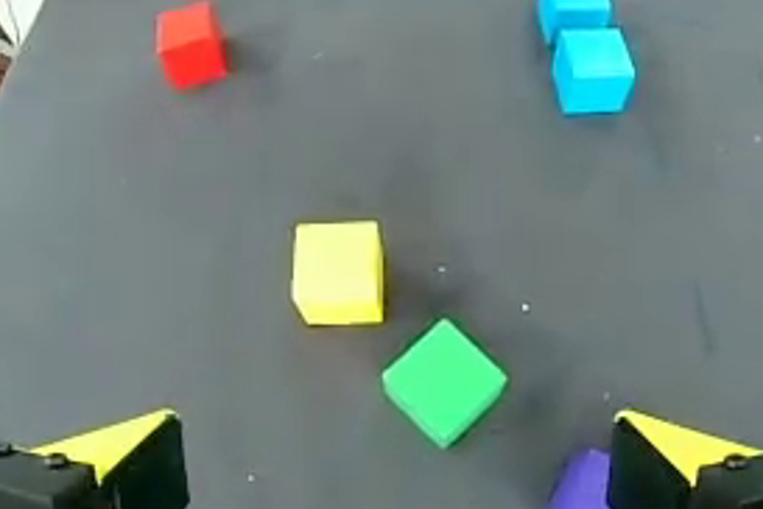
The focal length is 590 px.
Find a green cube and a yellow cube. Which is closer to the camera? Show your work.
Green cube: at (445, 381), depth ~ 18.8 cm
Yellow cube: at (333, 250), depth ~ 21.1 cm
Compare the depths: 18.8 < 21.1
Closer: green cube
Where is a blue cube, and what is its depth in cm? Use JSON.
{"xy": [596, 68], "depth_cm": 25.1}
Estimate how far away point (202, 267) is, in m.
0.243
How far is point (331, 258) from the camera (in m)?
0.209
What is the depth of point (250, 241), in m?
0.249
